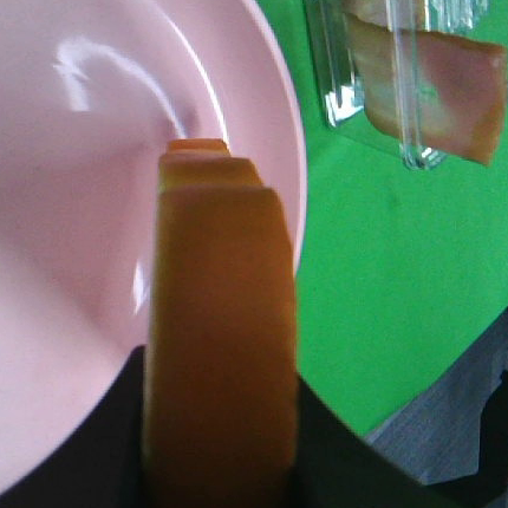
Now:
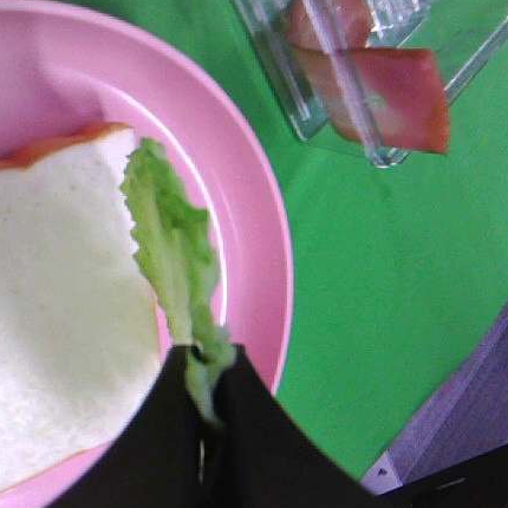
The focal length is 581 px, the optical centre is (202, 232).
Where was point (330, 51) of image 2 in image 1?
[394, 29]
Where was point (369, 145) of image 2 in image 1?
[405, 141]
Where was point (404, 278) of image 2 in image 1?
[390, 294]
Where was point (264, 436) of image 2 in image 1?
on the gripper
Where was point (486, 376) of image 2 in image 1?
[410, 413]
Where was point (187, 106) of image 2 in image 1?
[233, 51]
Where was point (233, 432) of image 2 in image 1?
on the gripper
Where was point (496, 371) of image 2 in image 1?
[420, 410]
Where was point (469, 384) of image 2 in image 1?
[393, 418]
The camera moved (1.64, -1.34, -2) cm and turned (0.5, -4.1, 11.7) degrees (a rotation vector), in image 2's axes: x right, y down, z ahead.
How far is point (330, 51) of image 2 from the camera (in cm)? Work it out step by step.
Match in image 1: (394, 29)
Lens distortion: small
Corrected for the turn = (394, 29) rotated by (-0.5, 4.1, -11.7) degrees = (394, -10)
Parallax in x = 394 - 330 = 64 px
Pixels from centre = 394 - 202 = 192 px
Depth = (focal length * move right - pixels from centre * move ahead) / parallax = (581 * 1.64 - 192 * (-2)) / 64 = (952.84 - (-384)) / 64 = 1336.84 / 64 = 20.9 cm
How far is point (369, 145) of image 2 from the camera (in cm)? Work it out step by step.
Match in image 1: (405, 141)
Lens distortion: small
Corrected for the turn = (405, 141) rotated by (-0.5, 4.1, -11.7) degrees = (429, 99)
Parallax in x = 429 - 369 = 60 px
Pixels from centre = 429 - 202 = 227 px
Depth = (focal length * move right - pixels from centre * move ahead) / parallax = (581 * 1.64 - 227 * (-2)) / 60 = (952.84 - (-454)) / 60 = 1406.84 / 60 = 23.4 cm
